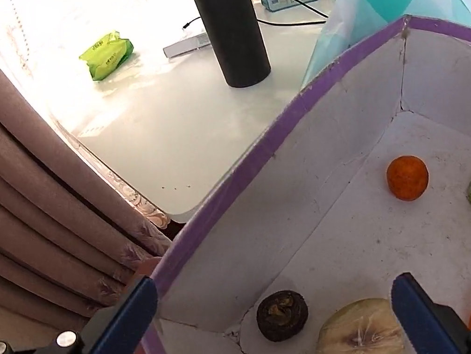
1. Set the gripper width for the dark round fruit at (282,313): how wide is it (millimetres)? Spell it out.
thirty-nine millimetres
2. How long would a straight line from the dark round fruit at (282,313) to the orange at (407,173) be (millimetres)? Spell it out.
one hundred forty-four millimetres
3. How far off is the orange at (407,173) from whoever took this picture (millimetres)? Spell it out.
two hundred thirteen millimetres
